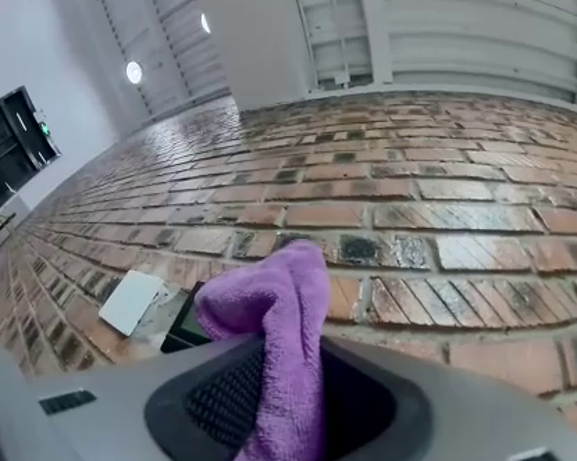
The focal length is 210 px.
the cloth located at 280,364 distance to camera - 0.092 m
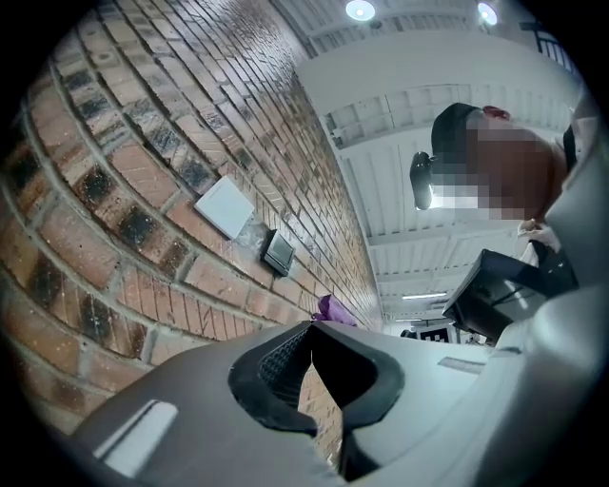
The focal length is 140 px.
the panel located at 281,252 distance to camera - 0.346 m
